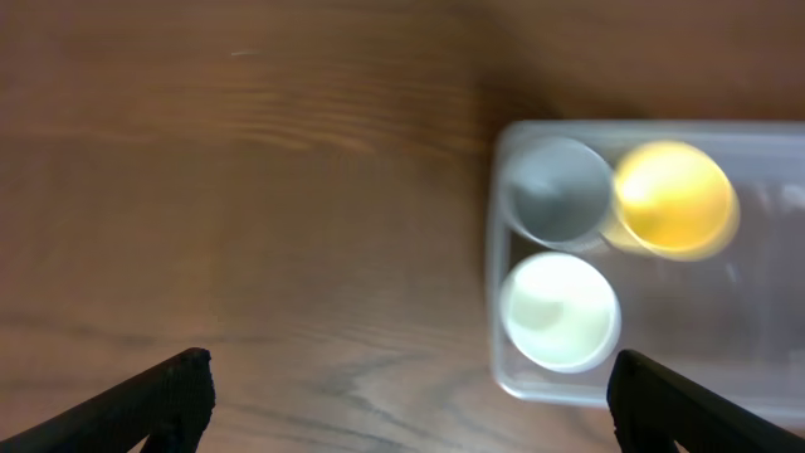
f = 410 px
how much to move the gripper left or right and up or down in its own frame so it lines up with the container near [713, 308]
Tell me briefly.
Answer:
Move 26.8 centimeters right and 14.6 centimeters down.
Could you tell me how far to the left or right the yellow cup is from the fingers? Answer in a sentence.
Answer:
The arm's lateral step to align the jaws with the yellow cup is 19.3 centimeters right.
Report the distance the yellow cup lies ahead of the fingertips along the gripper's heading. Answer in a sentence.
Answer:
In the gripper's forward direction, the gap from the tips to the yellow cup measures 19.8 centimeters.
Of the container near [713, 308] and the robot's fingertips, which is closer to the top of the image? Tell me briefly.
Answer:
The container near [713, 308] is nearer the top of the image than the robot's fingertips.
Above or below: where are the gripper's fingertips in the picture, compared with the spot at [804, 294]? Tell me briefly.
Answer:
The gripper's fingertips appear below the spot at [804, 294] in the picture.
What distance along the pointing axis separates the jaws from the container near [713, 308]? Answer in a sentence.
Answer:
The along-axis distance from the fingertips to the container near [713, 308] works out to 21.4 centimeters.
